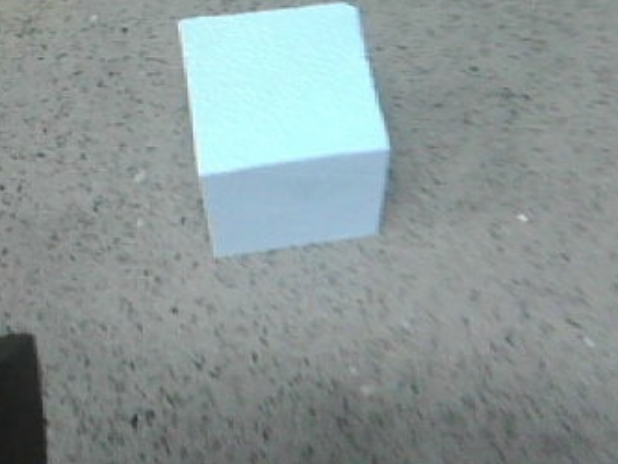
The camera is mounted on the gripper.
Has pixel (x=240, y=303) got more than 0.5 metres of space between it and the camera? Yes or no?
no
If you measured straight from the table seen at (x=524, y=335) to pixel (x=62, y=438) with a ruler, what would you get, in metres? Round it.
Roughly 0.16 metres.
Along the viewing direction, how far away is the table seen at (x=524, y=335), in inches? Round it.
It's roughly 12 inches from the lens.
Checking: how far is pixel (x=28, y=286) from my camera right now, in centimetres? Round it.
Looks like 32 centimetres.
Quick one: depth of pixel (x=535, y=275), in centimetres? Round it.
Around 32 centimetres.
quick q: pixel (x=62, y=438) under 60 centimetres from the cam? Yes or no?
yes
